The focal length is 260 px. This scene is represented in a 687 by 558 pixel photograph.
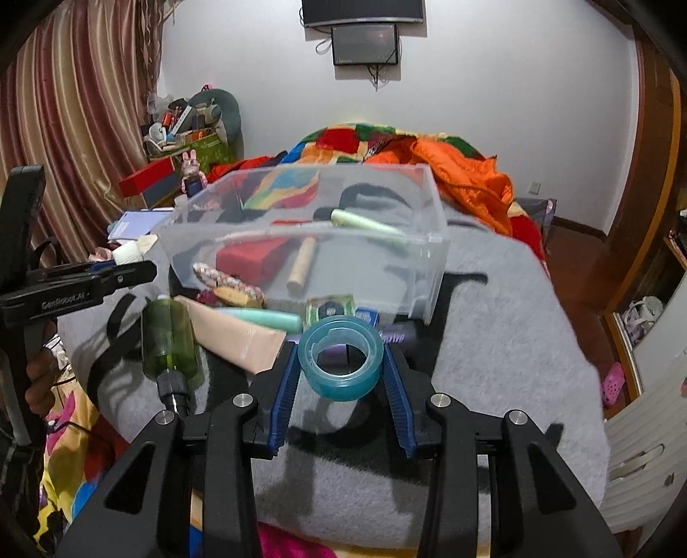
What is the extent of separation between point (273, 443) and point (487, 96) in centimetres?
191.4

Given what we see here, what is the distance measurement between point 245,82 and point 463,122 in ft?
5.061

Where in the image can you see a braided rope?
[228,281]

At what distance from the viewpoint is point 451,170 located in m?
0.463

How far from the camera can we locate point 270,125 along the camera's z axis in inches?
64.68

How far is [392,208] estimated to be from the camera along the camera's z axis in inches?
12.03

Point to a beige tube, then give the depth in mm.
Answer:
(241, 339), 166 mm

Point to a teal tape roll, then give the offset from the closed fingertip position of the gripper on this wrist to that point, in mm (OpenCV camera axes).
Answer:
[341, 359], offset (1, 9, 31)

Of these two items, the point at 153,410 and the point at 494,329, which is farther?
the point at 494,329

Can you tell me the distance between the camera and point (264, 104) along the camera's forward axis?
1538 mm

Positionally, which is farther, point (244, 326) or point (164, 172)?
point (164, 172)

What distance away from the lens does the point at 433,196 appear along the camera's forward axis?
0.646ft

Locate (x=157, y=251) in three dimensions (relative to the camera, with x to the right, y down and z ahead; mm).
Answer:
(-262, -48, 319)

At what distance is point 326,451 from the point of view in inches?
4.95

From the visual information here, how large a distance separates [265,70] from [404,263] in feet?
6.445

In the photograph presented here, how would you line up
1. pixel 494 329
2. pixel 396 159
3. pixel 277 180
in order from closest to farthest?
pixel 494 329 < pixel 277 180 < pixel 396 159

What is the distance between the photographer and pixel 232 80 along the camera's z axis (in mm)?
1410

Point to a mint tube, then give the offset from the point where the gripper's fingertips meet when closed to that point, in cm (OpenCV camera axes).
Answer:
[266, 318], offset (-5.1, -1.3, 5.2)

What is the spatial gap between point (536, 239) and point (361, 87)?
1439 mm

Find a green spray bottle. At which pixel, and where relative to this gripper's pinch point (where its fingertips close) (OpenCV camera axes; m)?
[172,344], offset (-0.109, 0.002, 0.016)

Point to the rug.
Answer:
(494, 335)

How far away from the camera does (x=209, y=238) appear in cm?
19.5

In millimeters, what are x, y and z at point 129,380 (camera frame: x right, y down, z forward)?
(-170, 78, 156)
